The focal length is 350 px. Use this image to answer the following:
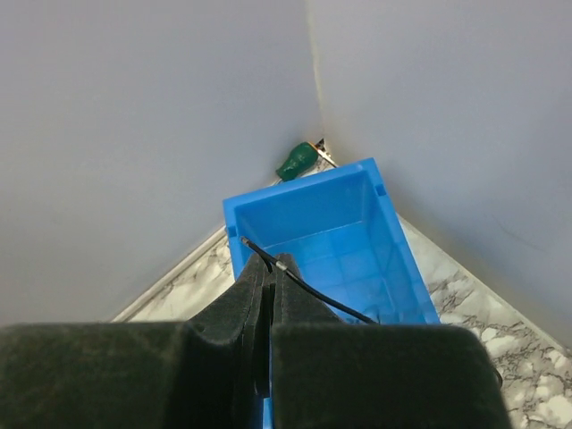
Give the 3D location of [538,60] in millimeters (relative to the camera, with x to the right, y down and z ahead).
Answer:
(142, -89, 197)

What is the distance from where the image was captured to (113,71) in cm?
25.0

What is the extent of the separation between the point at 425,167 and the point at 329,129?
0.512 feet

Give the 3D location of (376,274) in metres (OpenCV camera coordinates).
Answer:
(0.100, 0.066, 0.396)

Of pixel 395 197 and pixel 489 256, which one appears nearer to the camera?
pixel 489 256

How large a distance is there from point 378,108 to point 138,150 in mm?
232

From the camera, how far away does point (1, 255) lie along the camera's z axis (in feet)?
0.940

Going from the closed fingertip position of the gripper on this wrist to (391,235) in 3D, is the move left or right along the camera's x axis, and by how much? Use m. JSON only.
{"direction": "right", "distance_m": 0.096}

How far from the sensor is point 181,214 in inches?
15.86

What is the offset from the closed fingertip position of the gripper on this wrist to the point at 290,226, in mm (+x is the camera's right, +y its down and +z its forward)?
(9, -8, 250)

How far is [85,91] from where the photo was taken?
246 millimetres

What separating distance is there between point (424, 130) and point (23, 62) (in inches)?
11.99

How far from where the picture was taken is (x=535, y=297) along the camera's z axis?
346 mm

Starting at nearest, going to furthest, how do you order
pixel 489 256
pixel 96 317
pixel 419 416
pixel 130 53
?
1. pixel 419 416
2. pixel 130 53
3. pixel 489 256
4. pixel 96 317

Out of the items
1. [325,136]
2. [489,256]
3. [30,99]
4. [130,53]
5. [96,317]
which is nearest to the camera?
[30,99]

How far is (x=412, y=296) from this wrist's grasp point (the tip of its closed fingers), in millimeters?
182

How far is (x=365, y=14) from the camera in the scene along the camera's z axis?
277 millimetres

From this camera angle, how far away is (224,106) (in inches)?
13.48

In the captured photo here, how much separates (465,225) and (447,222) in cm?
2.4

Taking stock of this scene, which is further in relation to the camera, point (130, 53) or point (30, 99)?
point (130, 53)

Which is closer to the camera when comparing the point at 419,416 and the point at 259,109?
the point at 419,416

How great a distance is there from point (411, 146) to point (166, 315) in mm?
337

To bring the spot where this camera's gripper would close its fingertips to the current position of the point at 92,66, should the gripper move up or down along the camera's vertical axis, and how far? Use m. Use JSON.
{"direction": "up", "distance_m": 0.123}

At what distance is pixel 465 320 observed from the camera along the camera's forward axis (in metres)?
0.364

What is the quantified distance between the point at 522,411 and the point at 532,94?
28.7 centimetres

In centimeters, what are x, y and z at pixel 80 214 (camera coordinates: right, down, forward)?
(-18.6, -0.2, 31.2)

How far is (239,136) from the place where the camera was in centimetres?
38.6
